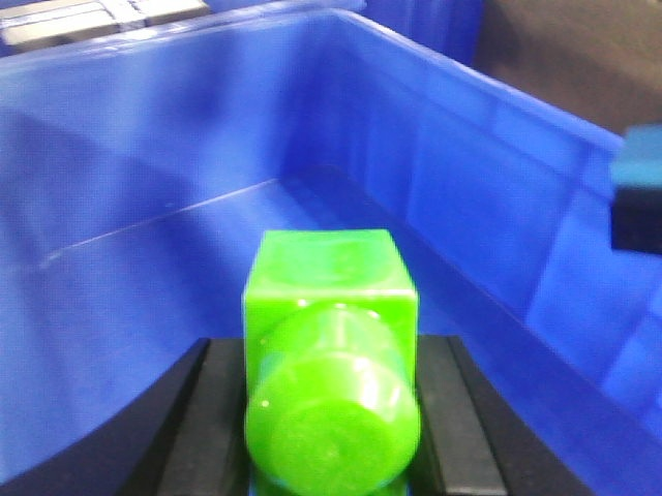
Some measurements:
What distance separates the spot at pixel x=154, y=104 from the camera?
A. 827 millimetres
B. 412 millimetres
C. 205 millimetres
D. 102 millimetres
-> B
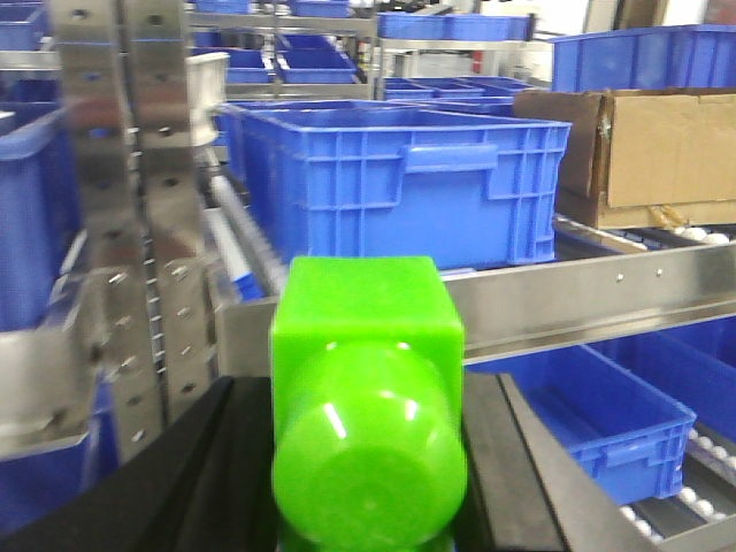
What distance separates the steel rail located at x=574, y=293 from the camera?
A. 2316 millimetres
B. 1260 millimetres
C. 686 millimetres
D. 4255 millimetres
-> C
